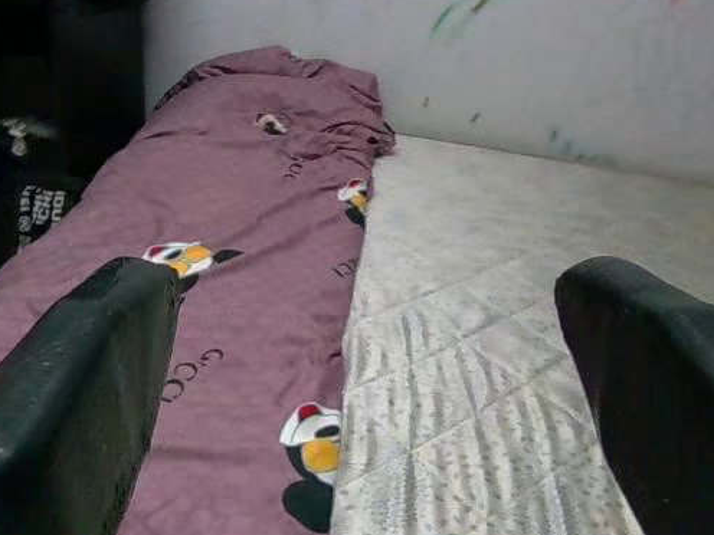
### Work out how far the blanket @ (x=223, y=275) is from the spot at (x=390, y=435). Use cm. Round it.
About 30 centimetres, straight-line.

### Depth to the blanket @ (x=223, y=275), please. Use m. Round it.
It's 0.74 metres away.

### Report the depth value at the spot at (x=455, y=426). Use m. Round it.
The spot at (x=455, y=426) sits about 0.62 metres away.

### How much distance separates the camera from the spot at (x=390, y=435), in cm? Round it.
Roughly 60 centimetres from the viewpoint.

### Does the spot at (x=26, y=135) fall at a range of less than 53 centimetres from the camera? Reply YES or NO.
NO

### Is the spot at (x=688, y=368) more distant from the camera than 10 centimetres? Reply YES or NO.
NO

